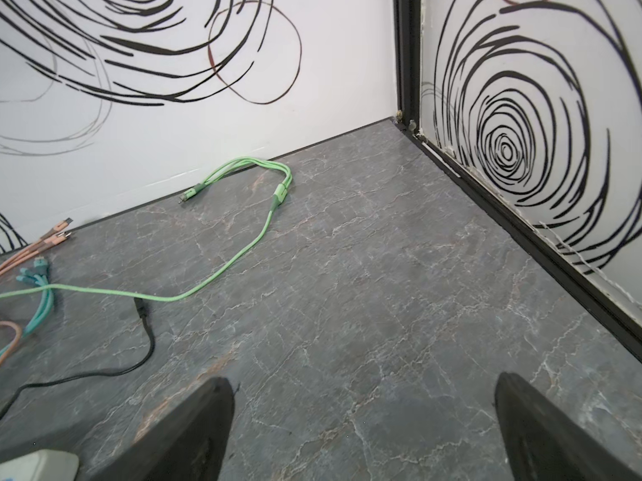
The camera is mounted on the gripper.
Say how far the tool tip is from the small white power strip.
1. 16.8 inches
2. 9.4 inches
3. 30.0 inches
2.
